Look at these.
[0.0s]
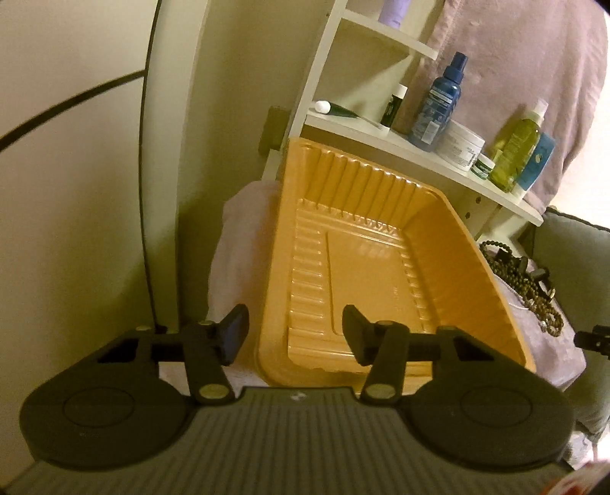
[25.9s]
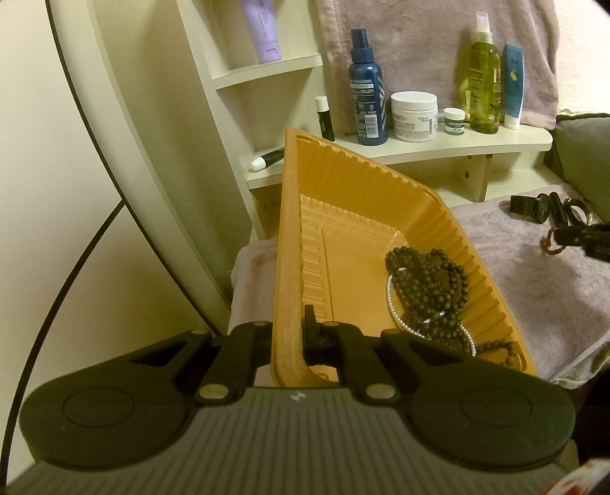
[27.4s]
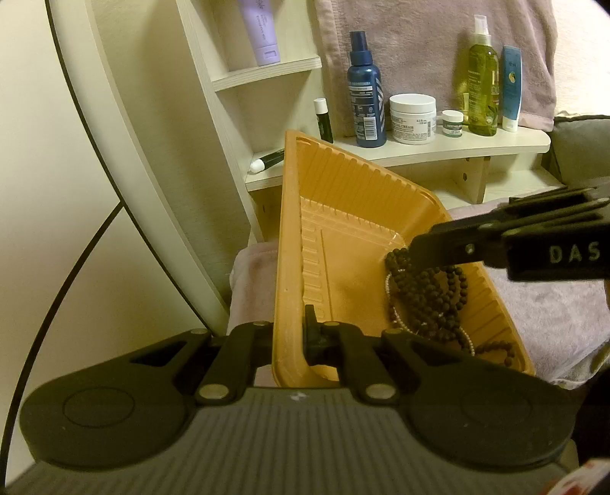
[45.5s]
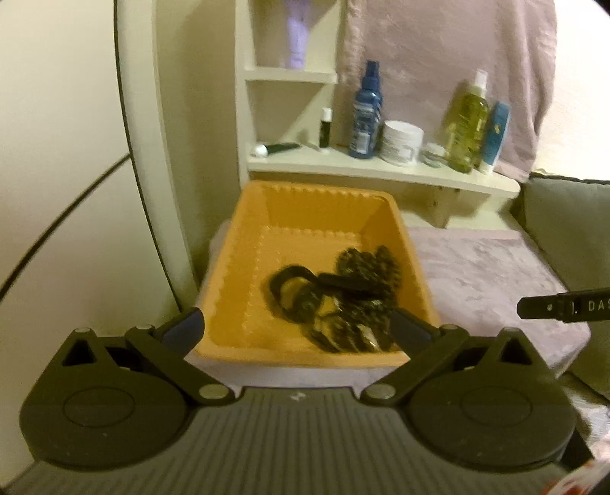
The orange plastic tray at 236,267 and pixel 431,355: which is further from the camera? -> orange plastic tray at 236,267
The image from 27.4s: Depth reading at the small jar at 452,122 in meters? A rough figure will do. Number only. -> 0.32
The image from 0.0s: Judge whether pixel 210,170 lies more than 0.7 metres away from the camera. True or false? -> False.
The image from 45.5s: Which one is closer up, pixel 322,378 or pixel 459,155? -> pixel 322,378
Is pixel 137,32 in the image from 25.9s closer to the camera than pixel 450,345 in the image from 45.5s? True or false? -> False.
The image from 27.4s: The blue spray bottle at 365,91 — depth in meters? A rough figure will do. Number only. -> 0.29
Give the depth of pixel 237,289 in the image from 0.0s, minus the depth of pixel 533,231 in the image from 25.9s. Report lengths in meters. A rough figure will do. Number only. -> -0.07
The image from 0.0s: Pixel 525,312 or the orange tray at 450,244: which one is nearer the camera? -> orange tray at 450,244
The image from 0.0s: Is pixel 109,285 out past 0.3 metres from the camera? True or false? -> True.
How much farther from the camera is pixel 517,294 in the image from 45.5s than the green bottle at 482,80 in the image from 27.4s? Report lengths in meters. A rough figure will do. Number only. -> 0.05
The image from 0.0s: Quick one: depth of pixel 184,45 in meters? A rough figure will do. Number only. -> 0.26
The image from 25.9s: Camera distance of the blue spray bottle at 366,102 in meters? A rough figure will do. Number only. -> 0.30
